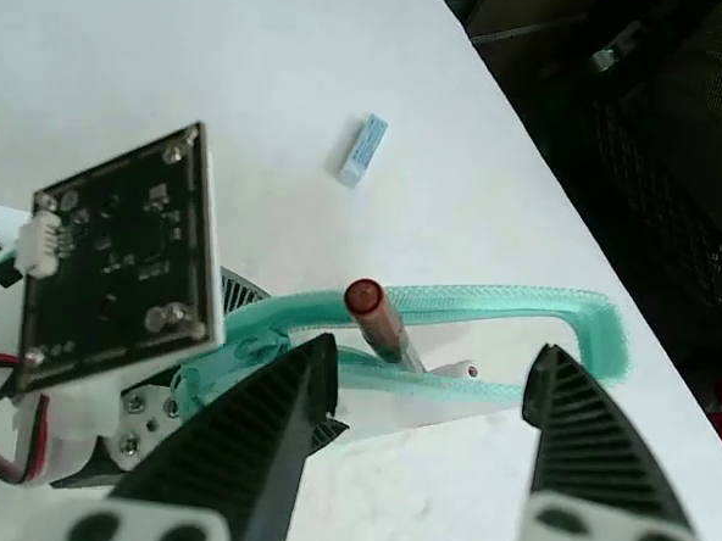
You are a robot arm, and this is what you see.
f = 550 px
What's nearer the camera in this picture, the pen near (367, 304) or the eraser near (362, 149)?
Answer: The pen.
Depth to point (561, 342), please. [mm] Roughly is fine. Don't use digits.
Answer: Four hundred thirty-five millimetres.
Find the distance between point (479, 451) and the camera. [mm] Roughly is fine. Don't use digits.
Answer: Three hundred seventy-seven millimetres.
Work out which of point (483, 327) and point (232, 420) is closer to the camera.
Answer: Point (232, 420).
